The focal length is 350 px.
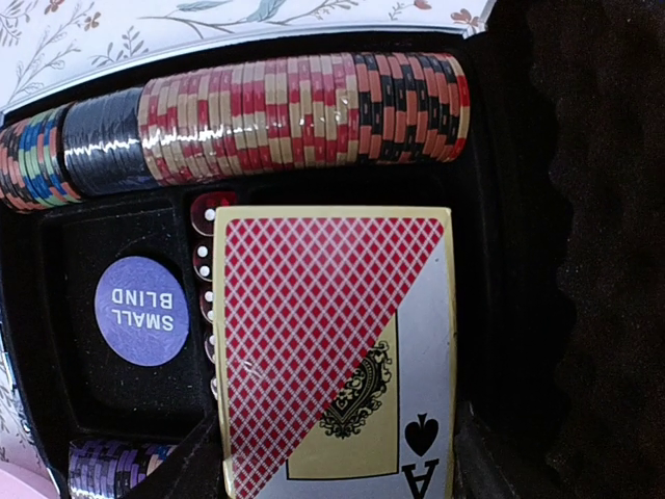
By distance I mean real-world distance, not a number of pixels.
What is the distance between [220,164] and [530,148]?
98mm

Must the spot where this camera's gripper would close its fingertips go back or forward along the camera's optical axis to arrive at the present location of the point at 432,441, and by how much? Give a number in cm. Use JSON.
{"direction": "back", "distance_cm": 2.2}

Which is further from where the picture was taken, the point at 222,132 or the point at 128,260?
the point at 128,260

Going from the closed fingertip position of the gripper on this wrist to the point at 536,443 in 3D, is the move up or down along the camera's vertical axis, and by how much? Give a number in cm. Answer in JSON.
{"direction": "down", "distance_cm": 1.8}

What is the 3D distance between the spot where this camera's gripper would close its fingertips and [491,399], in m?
0.055

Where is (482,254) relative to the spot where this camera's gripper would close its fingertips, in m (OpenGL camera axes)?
(0.046, 0.050, -0.012)

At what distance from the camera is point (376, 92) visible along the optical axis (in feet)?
0.316

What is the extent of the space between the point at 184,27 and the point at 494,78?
13.8 cm

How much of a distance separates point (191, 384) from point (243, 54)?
5.14 inches

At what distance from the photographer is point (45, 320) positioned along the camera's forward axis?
11.6cm

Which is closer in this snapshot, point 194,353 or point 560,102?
point 560,102

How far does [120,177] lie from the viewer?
0.340 feet

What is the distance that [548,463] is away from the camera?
3.75 inches

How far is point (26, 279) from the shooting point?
0.359ft

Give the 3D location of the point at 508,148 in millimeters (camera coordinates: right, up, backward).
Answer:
(56, 32, -101)

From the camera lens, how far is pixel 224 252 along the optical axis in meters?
0.084

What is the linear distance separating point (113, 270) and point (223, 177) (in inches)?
2.62

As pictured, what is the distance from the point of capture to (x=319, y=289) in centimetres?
8.3

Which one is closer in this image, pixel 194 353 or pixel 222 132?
pixel 222 132

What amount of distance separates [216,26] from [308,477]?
179mm

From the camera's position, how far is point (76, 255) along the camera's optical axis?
0.430 ft

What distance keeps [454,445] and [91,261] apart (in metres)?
0.155

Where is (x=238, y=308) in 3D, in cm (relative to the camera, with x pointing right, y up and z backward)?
(-2.3, -1.5, -8.2)

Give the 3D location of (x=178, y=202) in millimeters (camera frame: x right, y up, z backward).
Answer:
(-56, 16, -119)

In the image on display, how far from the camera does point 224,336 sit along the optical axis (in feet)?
0.267
